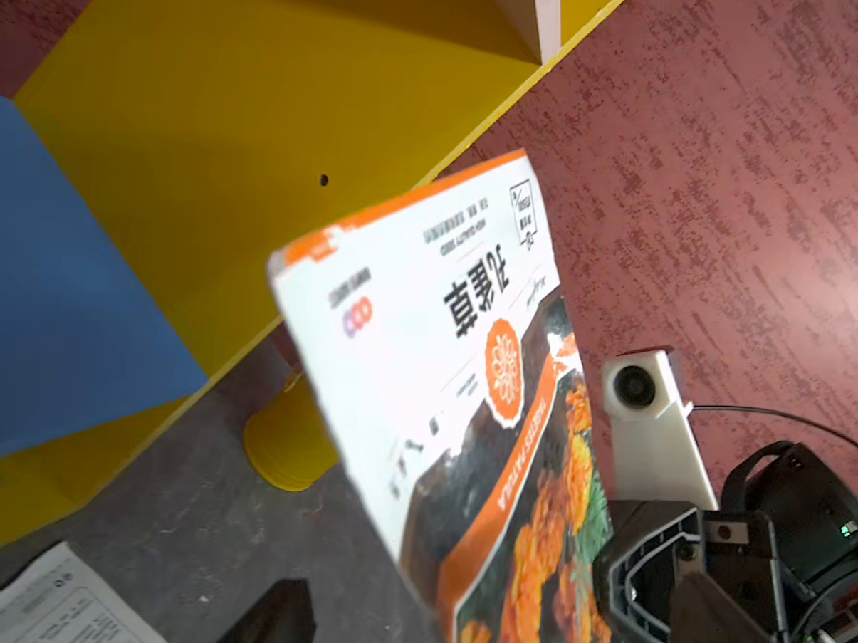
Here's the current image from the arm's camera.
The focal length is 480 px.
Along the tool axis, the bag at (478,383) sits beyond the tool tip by 0.023m.
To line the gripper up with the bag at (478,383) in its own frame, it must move 0.032m up.
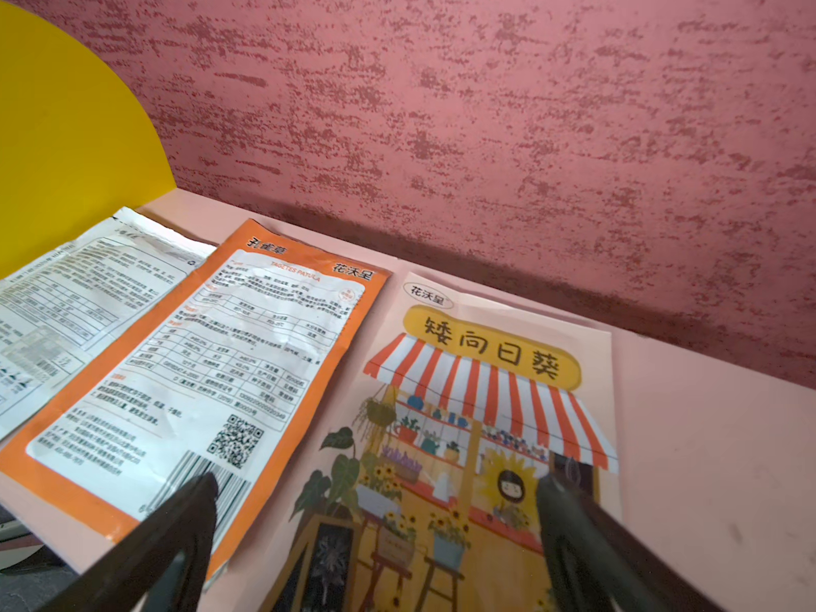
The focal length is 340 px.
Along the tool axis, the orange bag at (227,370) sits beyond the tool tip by 0.068m.
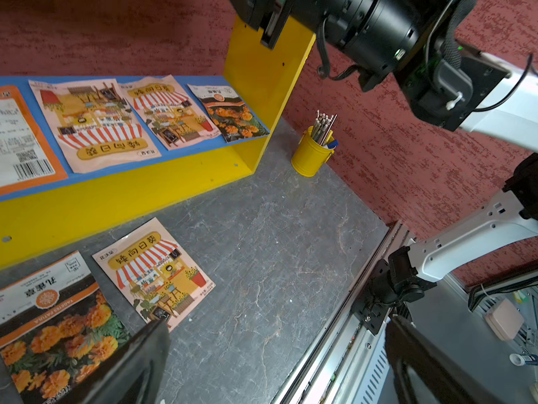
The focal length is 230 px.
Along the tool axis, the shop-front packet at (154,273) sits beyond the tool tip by 0.238m.
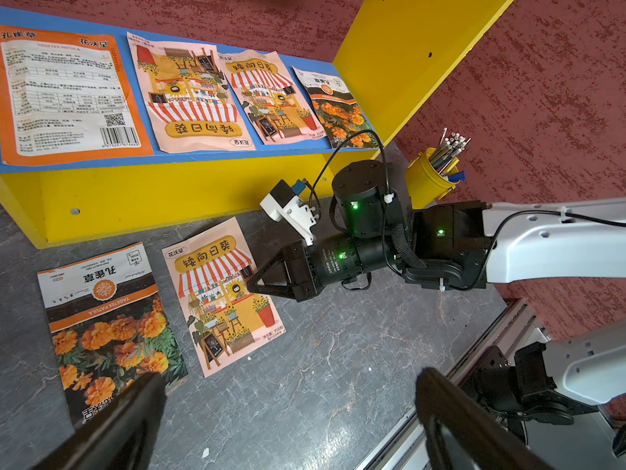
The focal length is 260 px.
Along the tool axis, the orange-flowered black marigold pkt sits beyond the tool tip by 0.175m.
